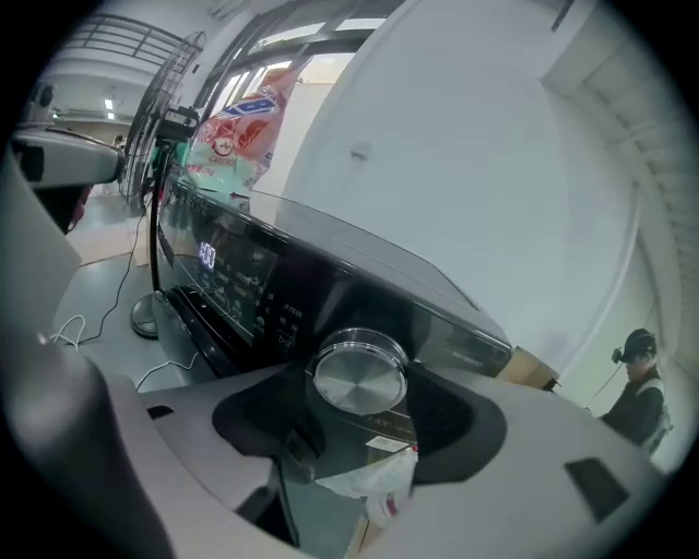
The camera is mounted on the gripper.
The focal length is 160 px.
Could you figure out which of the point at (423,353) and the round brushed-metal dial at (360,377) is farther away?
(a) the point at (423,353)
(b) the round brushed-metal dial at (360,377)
a
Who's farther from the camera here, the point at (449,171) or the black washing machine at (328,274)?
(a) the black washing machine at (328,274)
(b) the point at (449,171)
b
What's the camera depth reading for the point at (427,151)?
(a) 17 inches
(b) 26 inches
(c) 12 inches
b
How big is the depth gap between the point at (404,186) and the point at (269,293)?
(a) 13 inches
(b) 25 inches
b
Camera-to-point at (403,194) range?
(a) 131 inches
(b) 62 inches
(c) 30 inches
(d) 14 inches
c
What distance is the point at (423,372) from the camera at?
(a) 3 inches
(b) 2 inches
a
